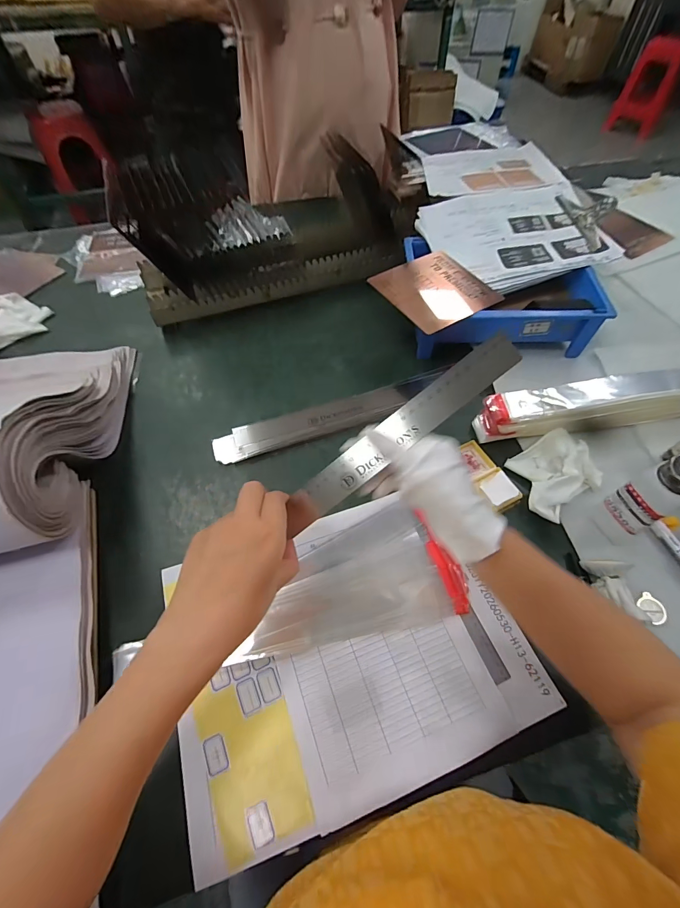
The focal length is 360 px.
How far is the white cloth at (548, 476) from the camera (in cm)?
48.9
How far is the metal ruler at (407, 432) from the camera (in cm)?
32.2
